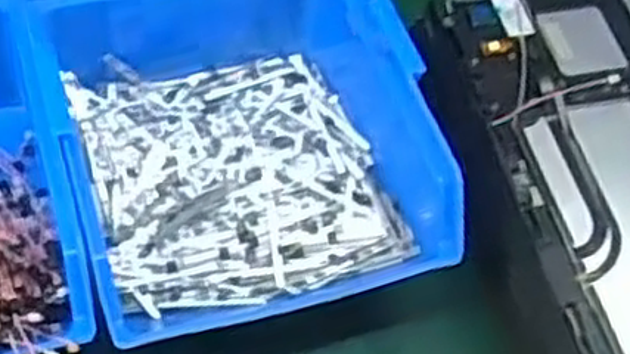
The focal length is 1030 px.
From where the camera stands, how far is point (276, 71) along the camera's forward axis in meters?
0.428

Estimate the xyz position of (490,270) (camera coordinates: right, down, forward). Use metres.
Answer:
(0.062, 0.034, 0.377)

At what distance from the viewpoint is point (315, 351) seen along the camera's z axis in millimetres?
368

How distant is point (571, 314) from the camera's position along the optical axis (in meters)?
0.337

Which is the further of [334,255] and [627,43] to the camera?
[627,43]

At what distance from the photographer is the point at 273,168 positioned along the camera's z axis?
389 mm

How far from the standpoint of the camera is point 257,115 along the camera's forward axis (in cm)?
40.5

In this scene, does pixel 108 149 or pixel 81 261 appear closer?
pixel 81 261

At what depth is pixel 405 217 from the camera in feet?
1.219

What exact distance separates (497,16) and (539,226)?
0.094 meters

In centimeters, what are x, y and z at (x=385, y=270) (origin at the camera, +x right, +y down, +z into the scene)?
(2.4, 3.2, 35.5)

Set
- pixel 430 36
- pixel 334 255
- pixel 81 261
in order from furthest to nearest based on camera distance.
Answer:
1. pixel 430 36
2. pixel 334 255
3. pixel 81 261

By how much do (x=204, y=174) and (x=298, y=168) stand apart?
0.116 feet

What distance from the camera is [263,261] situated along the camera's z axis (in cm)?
36.4

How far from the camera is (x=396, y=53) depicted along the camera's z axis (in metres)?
0.362

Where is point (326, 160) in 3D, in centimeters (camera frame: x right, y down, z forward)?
(0.4, -0.6, 38.9)

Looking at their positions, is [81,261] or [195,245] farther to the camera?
[195,245]

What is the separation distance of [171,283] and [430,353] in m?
0.095

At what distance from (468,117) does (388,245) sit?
0.056 meters

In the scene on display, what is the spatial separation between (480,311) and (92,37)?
18.2 centimetres

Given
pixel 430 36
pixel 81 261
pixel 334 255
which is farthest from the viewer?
pixel 430 36

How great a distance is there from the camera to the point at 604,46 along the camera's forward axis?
40.5cm

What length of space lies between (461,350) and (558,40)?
0.403 ft
